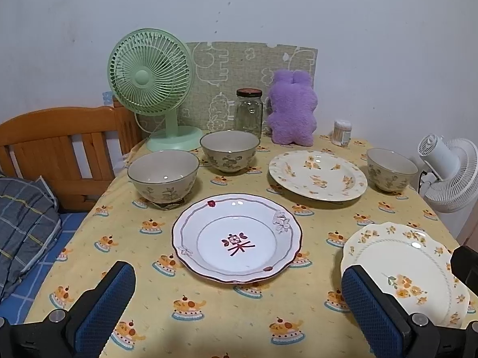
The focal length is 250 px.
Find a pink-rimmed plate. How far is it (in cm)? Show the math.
Position in the image: (235, 237)
Endpoints: (172, 238), (301, 238)
Size in the image = 301 - 172 = 129 px
Actual size: about 17.3 cm
Depth = focal length * actual size / size in the image = 250 * 17.3 / 129 = 33.5 cm
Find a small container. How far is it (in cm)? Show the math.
Position in the image: (249, 112)
Endpoints: (235, 112), (262, 113)
Size in the image = sqrt((262 - 235)^2 + (113 - 112)^2) = 27 px
Actual size: about 7.4 cm
Depth = focal length * actual size / size in the image = 250 * 7.4 / 27 = 68.5 cm
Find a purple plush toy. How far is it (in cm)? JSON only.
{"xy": [294, 99], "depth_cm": 63.0}
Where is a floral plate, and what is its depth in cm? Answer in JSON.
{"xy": [318, 175], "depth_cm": 52.7}
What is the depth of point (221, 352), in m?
0.219
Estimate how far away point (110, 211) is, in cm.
41.1
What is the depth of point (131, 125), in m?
0.730
